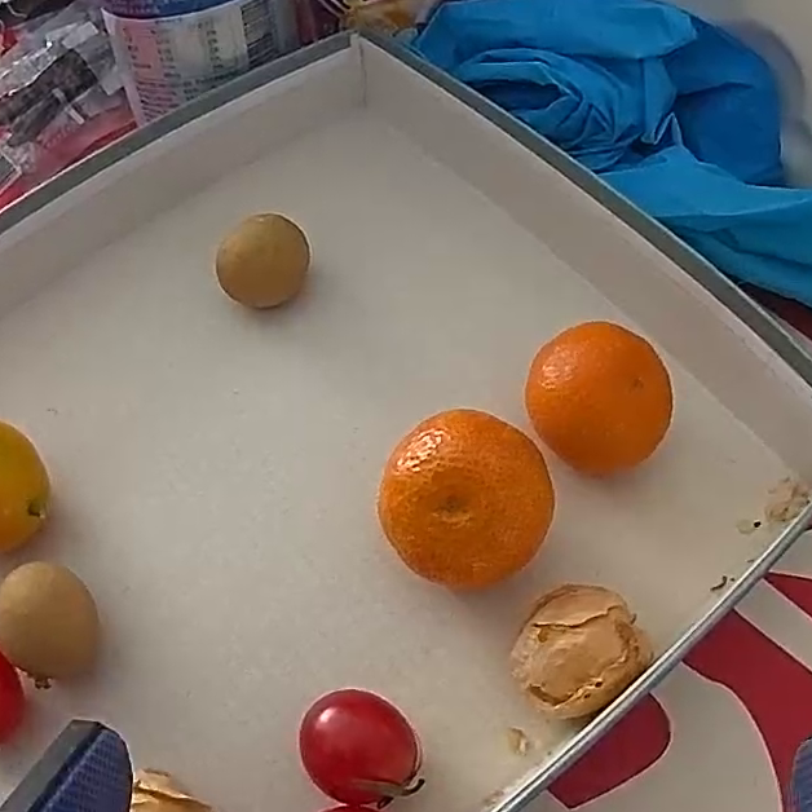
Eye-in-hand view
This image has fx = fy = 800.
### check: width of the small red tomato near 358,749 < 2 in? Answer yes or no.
yes

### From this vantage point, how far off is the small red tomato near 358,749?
5.9 in

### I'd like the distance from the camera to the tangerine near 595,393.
7.0 in

